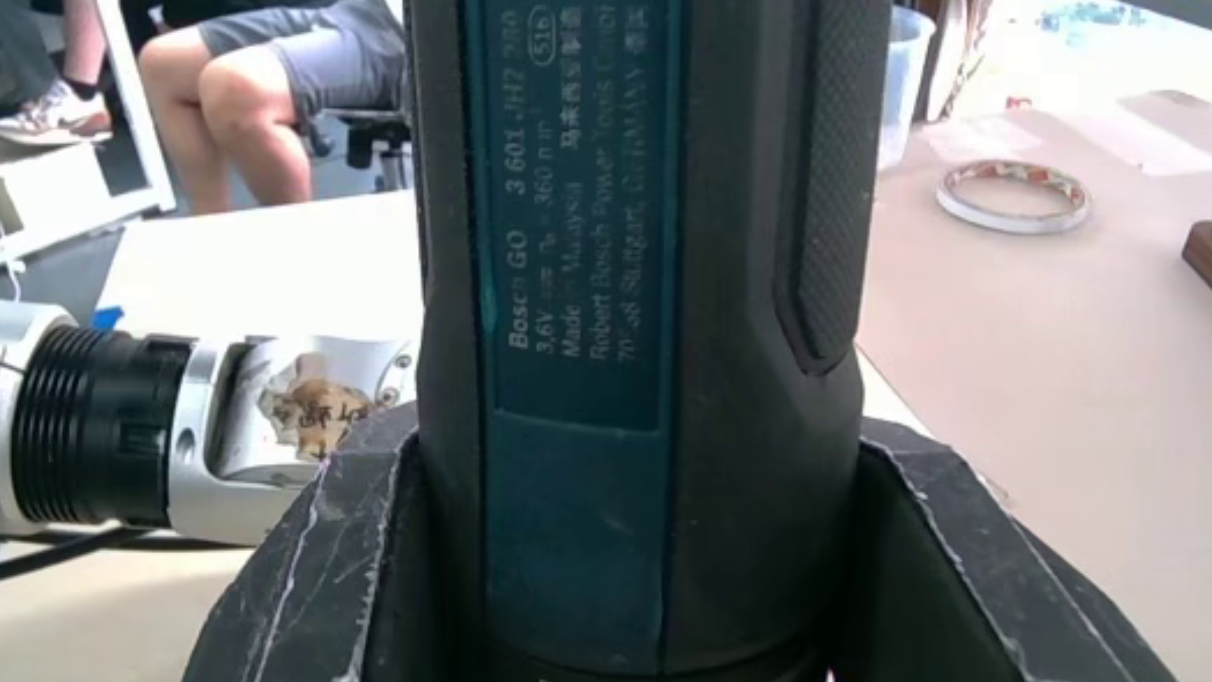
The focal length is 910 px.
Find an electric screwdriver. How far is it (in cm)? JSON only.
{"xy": [648, 68], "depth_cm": 6.0}
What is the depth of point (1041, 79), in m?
1.064
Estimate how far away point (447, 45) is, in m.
0.063
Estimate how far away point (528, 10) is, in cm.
6.0
